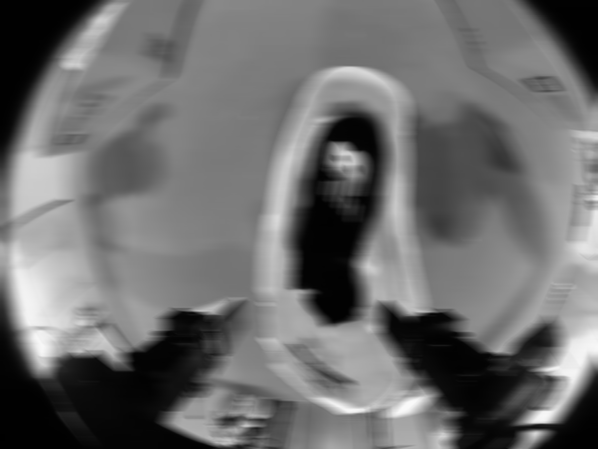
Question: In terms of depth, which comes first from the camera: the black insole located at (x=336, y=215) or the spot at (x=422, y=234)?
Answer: the black insole located at (x=336, y=215)

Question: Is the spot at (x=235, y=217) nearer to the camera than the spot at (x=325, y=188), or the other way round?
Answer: the spot at (x=325, y=188)

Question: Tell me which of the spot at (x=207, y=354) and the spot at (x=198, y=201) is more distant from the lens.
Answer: the spot at (x=198, y=201)

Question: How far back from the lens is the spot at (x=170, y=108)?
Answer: 161 millimetres

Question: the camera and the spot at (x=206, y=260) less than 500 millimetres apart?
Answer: yes

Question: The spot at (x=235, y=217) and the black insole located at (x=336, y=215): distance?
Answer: 113 millimetres

